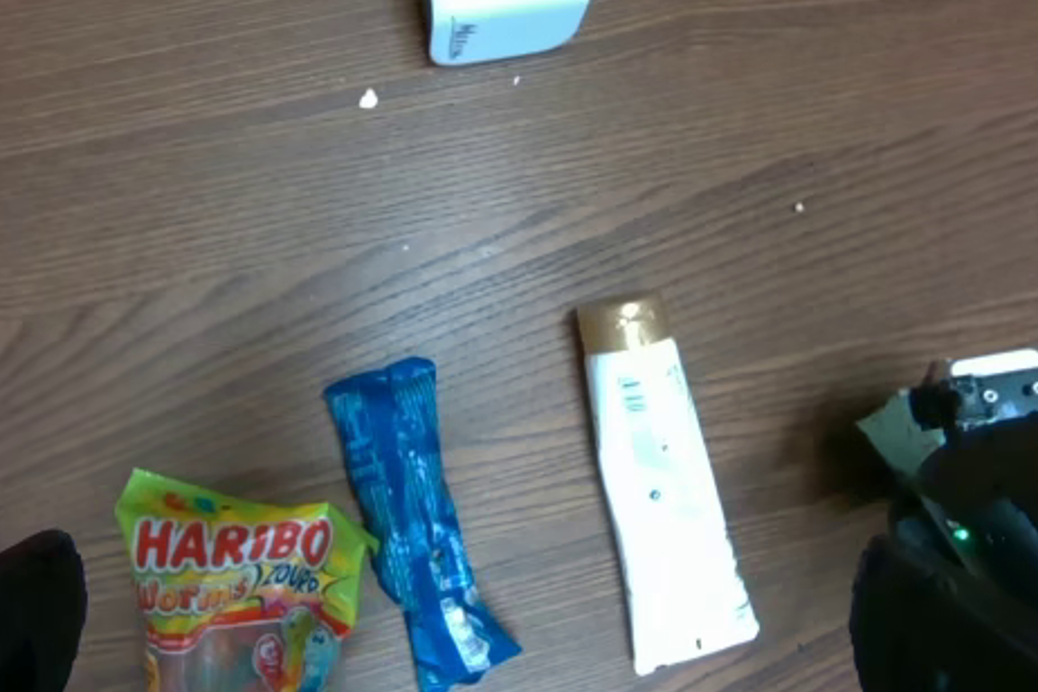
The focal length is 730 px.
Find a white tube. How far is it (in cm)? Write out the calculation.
Pixel: (690, 609)
Edges: (597, 304), (699, 656)
Apparent size = sqrt((699 - 597)**2 + (656 - 304)**2) = 366 px
Actual size ~ 21.3 cm
Depth = focal length * actual size / apparent size = 730 * 21.3 / 366 = 42.5 cm
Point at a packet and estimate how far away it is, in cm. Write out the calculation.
Pixel: (246, 565)
Edges: (138, 592), (350, 631)
Apparent size = sqrt((350 - 138)**2 + (631 - 592)**2) = 216 px
Actual size ~ 10.7 cm
Depth = focal length * actual size / apparent size = 730 * 10.7 / 216 = 36.2 cm
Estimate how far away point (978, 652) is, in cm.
7.0
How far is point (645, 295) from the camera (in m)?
0.404
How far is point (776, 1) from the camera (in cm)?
46.7
